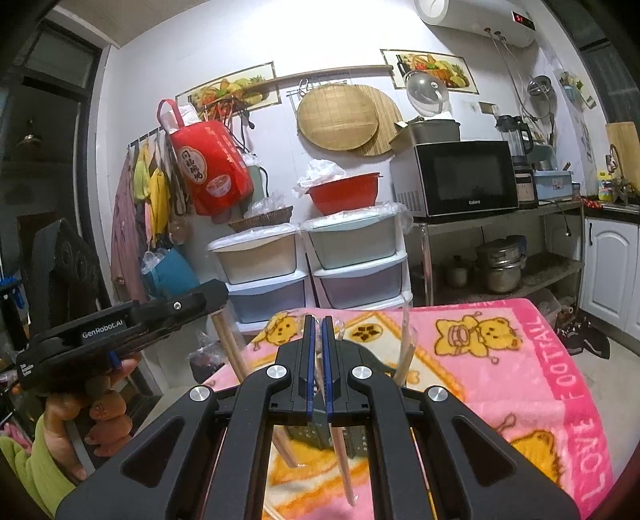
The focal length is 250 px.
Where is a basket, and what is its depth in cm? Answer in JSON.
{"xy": [281, 215], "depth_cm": 88.3}
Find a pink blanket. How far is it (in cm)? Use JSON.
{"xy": [496, 354], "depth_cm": 37.5}
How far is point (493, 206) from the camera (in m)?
0.710
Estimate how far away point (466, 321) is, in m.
0.531
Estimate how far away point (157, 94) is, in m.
0.995
